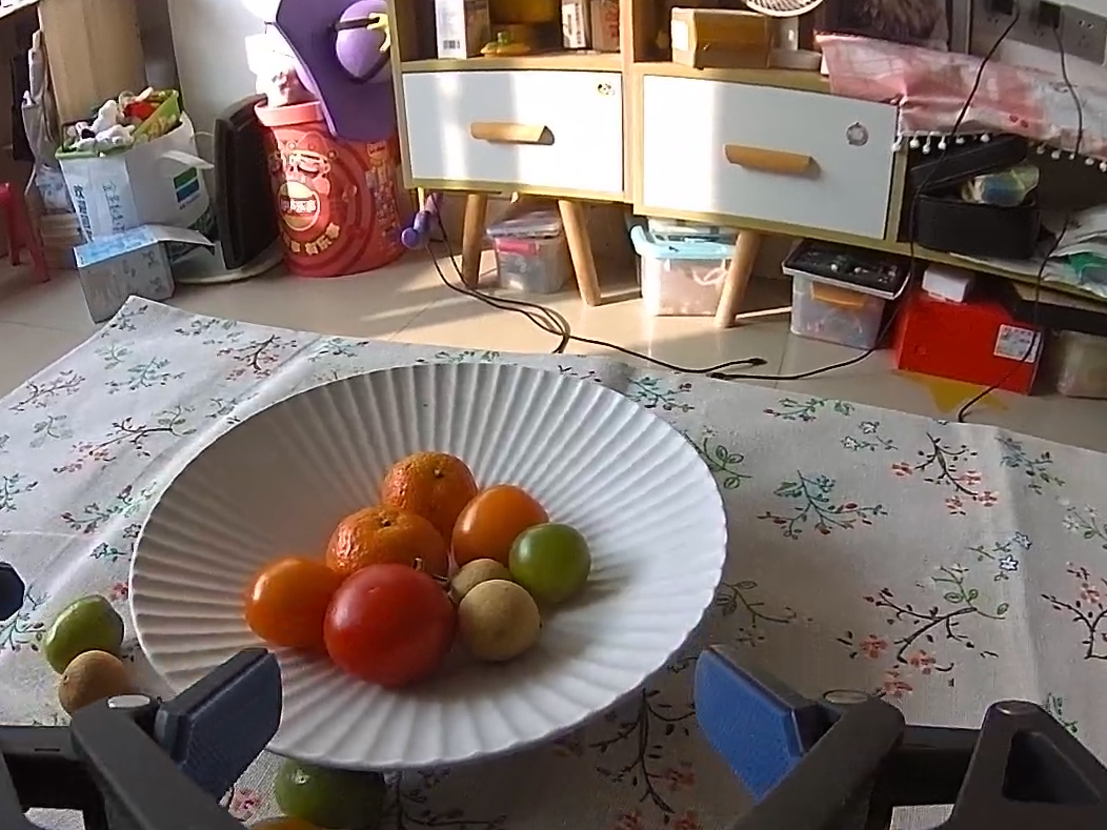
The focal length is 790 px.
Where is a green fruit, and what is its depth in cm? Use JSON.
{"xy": [548, 561], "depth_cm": 25.5}
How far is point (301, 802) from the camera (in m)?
0.20
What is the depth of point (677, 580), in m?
0.24
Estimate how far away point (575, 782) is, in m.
0.22
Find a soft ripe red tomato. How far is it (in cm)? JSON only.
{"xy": [390, 623], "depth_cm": 22.4}
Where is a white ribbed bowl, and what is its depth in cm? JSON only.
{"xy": [274, 485], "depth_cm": 31.1}
